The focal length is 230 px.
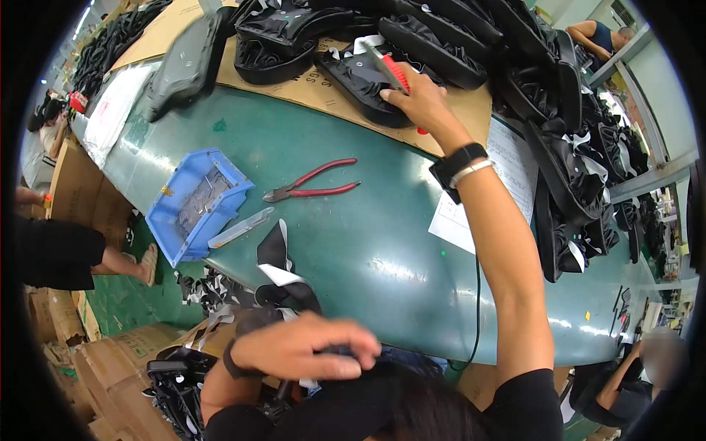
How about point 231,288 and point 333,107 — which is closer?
point 333,107

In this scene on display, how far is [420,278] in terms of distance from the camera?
34.4 cm

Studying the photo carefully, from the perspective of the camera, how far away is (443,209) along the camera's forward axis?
1.181 ft

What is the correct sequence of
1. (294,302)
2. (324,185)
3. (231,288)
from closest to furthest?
1. (294,302)
2. (324,185)
3. (231,288)

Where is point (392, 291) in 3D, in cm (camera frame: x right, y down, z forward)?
(4.8, 11.5, 33.6)

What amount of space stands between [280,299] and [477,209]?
29.1 centimetres

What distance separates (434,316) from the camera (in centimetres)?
33.7

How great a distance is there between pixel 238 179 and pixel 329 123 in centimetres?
17.9

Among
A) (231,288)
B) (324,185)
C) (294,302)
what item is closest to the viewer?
(294,302)

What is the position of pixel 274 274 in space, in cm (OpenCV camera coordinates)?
(-12.5, 8.3, 30.5)

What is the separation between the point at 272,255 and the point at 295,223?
6.2 centimetres

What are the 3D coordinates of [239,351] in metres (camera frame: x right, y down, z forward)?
(-0.126, 0.140, 0.180)

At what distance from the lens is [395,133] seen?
0.361m

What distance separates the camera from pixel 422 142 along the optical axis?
0.362 m

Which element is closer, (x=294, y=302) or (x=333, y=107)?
(x=294, y=302)

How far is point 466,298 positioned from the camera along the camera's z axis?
0.345 metres

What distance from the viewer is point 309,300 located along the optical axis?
30.6cm

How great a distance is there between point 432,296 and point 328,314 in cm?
16.8

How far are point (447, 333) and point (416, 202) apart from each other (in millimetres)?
233

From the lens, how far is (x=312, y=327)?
0.181m

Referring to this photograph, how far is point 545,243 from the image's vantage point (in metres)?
0.334

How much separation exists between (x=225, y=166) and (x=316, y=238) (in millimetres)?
191
